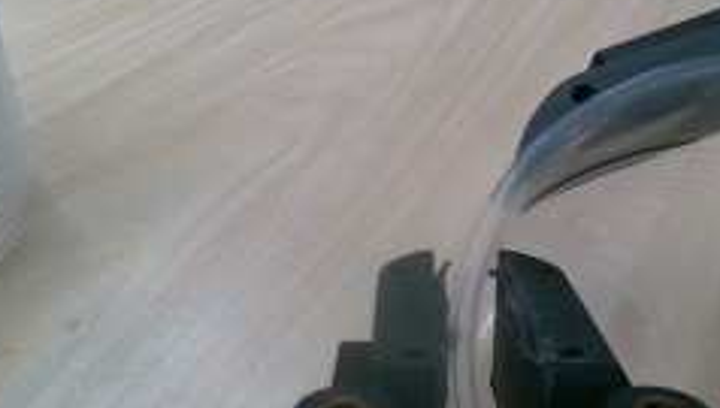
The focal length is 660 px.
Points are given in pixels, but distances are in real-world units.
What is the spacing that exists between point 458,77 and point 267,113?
0.289 ft

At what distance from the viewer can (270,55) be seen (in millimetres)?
259

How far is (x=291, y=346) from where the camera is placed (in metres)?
0.184

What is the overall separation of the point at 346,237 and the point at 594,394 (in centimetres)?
14.4

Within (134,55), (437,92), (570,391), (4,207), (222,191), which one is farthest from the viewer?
(437,92)

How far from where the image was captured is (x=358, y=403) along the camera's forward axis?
7.2 centimetres

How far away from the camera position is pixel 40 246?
0.185 m

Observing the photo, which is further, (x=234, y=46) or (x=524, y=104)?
(x=524, y=104)

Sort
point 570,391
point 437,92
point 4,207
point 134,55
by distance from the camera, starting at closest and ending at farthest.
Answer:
point 570,391
point 4,207
point 134,55
point 437,92

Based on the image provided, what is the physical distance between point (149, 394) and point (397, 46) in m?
0.178

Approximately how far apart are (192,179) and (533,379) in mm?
157

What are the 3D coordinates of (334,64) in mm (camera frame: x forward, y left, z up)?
(265, 10, 54)

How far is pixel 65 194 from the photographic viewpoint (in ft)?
0.648

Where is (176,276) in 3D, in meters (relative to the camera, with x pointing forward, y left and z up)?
(0.189, 0.052, -0.021)

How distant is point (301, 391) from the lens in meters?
0.175

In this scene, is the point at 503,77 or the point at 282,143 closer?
the point at 282,143

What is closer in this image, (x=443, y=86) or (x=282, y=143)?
(x=282, y=143)

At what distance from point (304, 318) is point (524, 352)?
4.62 inches

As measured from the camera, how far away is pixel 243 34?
263 millimetres

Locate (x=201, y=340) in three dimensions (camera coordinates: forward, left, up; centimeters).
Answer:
(17.9, 4.3, -3.7)

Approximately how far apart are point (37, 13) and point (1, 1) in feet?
0.041

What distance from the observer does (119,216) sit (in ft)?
0.649

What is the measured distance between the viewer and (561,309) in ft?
0.275
